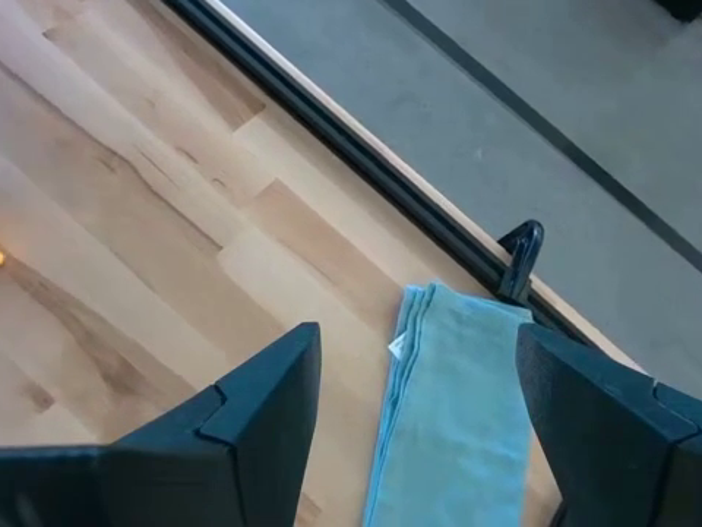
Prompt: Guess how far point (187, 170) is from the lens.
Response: 388 millimetres

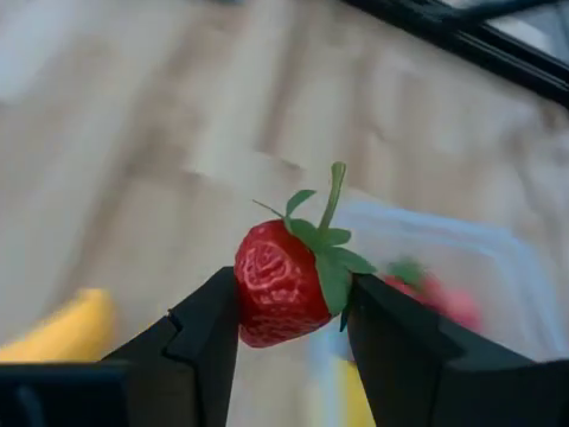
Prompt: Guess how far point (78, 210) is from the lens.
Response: 244 millimetres

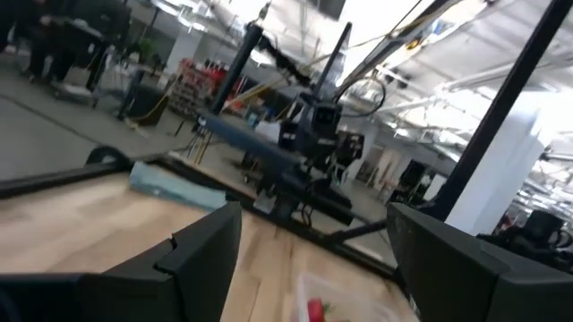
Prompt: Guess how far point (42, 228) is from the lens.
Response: 305 millimetres

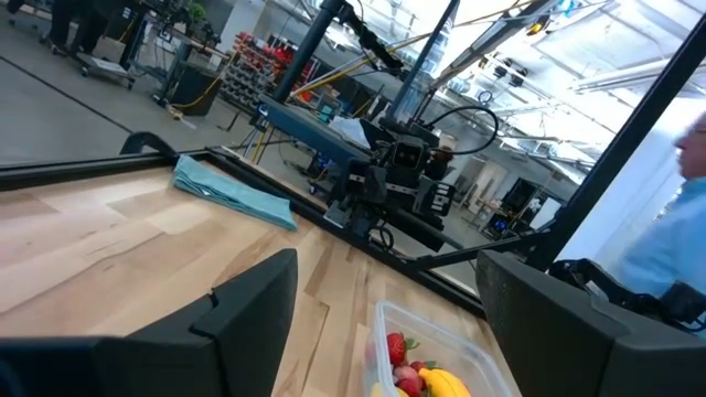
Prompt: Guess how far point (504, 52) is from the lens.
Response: 3869 millimetres

